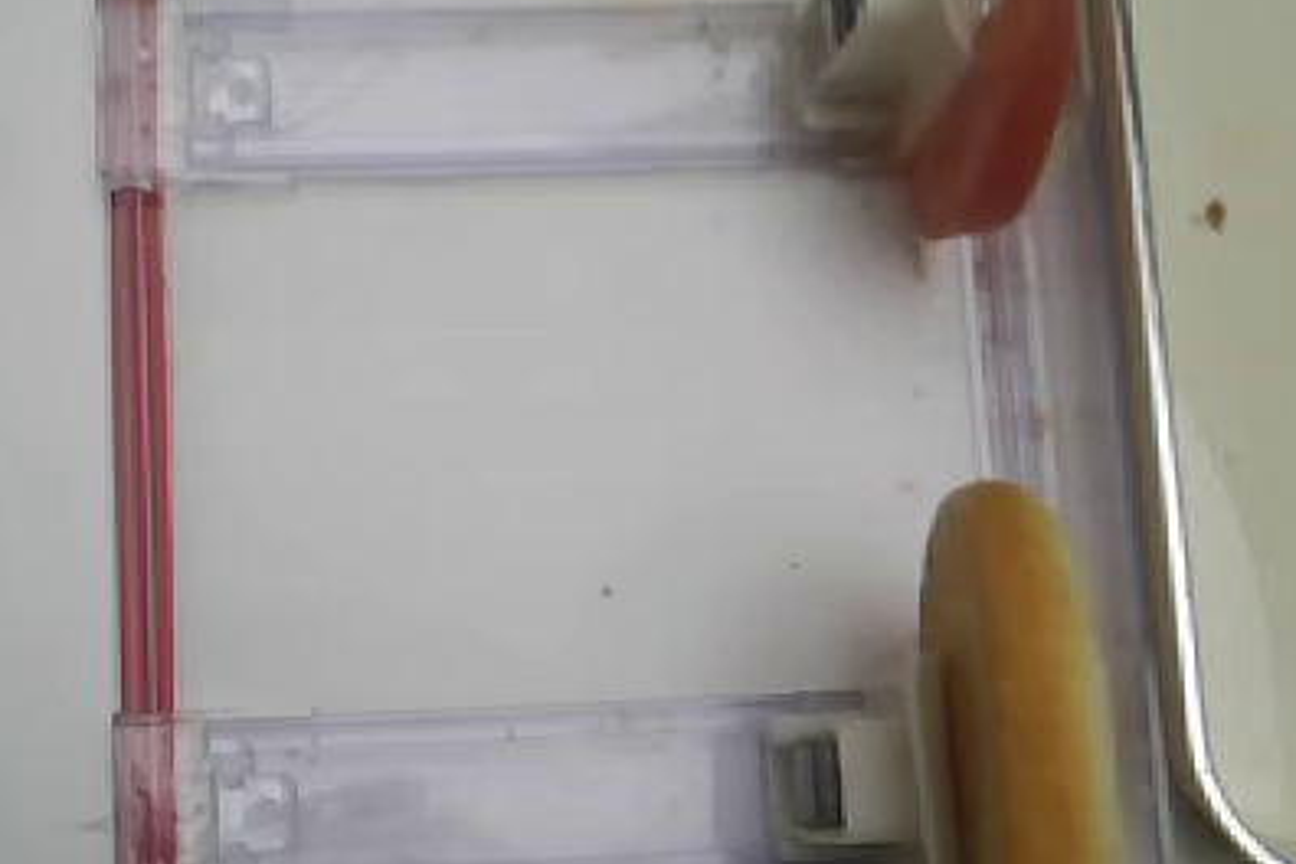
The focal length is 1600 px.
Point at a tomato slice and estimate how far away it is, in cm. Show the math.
Position in the image: (976, 162)
Edges: (965, 77), (1057, 119)
Size in pixels = sqrt((1057 - 965)**2 + (119 - 77)**2) = 101 px
Real size ~ 1.7 cm
Depth = focal length * real size / size in pixels = 1600 * 1.7 / 101 = 26.9 cm
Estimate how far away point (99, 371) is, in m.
0.30
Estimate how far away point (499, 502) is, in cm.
30.5
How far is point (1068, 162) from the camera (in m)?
0.31
